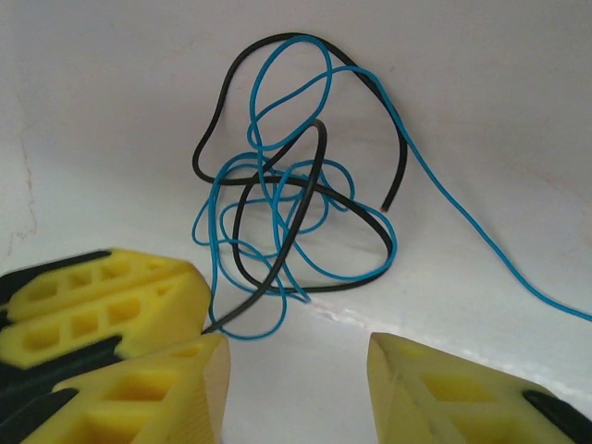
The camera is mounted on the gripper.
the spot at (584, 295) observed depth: 13.6 centimetres
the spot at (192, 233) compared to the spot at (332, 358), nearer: the spot at (332, 358)
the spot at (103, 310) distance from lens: 11.8 centimetres
